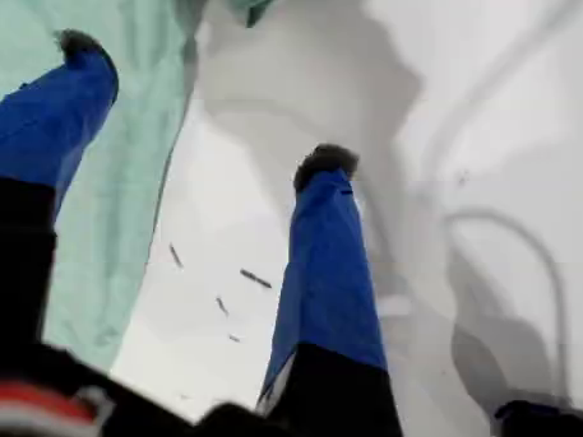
1. How far is the spot at (379,145) from me, looking through this camera in cm? Roughly is fine.
21
2. How far is the spot at (111,213) from me, looking through this camera in cm? Roughly is fine.
30
3. How far is the spot at (470,166) from me, looking through this camera in cm? Roughly is fine.
20
4. How far is the spot at (521,189) from me, looking through this camera in cm? Roughly is fine.
19
5. How far is the spot at (304,19) from me, looking through this camera in cm? Roughly is fine.
20
